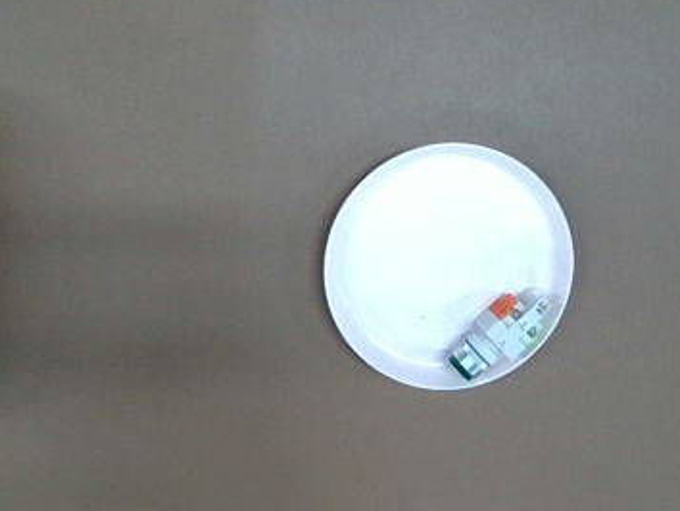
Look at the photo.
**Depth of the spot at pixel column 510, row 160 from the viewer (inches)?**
21.4 in.

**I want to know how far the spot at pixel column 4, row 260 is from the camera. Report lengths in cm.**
55.2 cm.

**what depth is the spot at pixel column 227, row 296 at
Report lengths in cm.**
56.4 cm.

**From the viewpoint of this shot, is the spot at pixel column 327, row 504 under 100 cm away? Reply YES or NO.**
YES.

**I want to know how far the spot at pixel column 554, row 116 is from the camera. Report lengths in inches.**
21.9 in.

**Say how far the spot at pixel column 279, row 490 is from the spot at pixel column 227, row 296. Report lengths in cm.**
16.4 cm.

